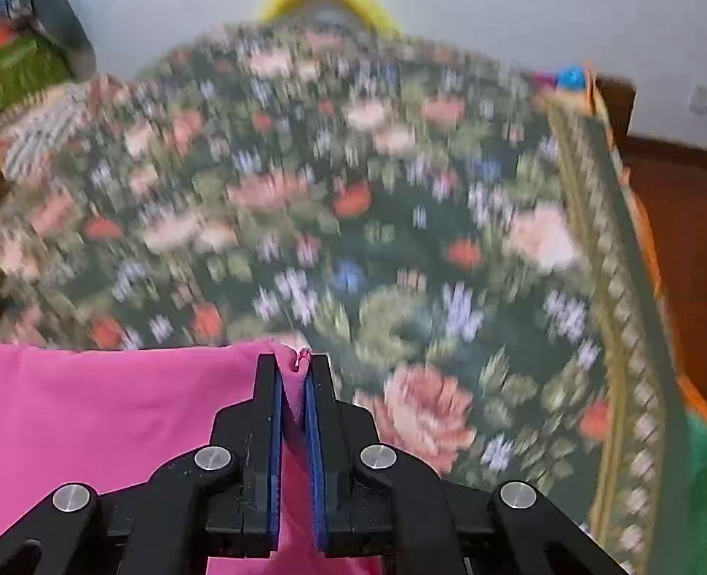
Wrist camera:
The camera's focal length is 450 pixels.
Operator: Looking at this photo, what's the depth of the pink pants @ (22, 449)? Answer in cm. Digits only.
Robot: 13
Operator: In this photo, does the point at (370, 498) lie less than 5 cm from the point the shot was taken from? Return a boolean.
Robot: False
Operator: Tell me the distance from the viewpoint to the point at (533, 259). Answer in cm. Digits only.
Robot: 25
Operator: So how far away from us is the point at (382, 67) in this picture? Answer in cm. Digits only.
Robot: 44
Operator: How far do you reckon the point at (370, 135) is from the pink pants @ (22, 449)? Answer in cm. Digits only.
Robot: 33
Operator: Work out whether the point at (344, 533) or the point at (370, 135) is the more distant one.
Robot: point at (370, 135)
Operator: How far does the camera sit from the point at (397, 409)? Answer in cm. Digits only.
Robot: 21
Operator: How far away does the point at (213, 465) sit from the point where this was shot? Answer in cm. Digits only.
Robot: 7
